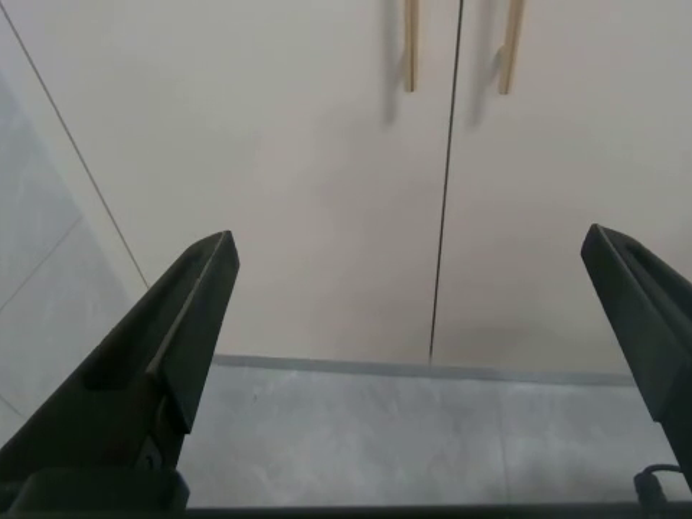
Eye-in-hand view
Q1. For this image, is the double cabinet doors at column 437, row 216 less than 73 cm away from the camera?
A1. Yes

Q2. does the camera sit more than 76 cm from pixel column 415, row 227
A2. No

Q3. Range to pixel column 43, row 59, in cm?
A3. Around 43.3 cm

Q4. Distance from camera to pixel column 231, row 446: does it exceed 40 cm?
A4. Yes

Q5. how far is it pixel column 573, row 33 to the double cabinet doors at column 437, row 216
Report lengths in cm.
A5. Around 21.0 cm

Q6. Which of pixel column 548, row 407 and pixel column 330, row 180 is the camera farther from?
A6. Pixel column 548, row 407

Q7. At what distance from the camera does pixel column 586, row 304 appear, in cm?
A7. Around 56.7 cm

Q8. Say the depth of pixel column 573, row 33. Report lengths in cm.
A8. Around 36.0 cm

